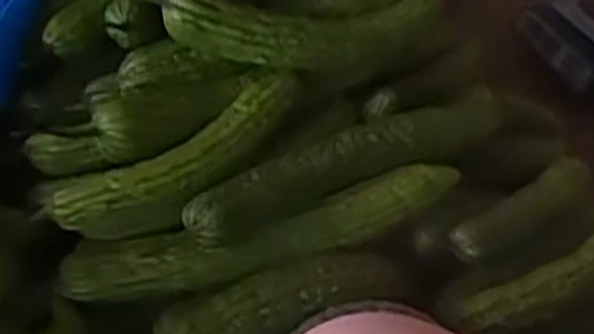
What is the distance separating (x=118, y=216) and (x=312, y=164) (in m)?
0.147

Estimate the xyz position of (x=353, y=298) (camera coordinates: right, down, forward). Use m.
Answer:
(0.041, 0.096, 0.651)

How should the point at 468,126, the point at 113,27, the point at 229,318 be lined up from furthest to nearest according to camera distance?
the point at 468,126
the point at 113,27
the point at 229,318

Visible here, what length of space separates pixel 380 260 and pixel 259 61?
18.0 cm

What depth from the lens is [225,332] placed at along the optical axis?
61.8cm

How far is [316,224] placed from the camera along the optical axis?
2.246 ft

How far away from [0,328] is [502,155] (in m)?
0.438

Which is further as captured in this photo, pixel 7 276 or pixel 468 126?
pixel 468 126

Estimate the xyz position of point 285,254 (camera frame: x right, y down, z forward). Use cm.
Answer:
(-0.9, 6.6, 67.4)

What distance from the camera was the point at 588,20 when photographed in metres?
1.468

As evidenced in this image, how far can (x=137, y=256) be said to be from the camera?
64.7cm

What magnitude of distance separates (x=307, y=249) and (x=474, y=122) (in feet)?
0.646

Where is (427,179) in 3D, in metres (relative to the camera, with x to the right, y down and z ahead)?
(0.104, 0.010, 0.707)

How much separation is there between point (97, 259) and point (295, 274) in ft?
0.481

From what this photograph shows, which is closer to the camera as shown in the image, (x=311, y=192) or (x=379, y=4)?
(x=311, y=192)

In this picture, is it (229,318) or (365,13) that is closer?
(229,318)

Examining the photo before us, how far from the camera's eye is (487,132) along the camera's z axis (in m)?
0.771

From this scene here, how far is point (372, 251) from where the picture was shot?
68.7 cm

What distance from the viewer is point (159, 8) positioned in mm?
674

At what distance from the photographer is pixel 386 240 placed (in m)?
0.694

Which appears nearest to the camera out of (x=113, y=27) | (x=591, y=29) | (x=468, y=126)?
(x=113, y=27)

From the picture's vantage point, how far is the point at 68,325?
2.126 ft

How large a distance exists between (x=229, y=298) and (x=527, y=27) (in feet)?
3.198
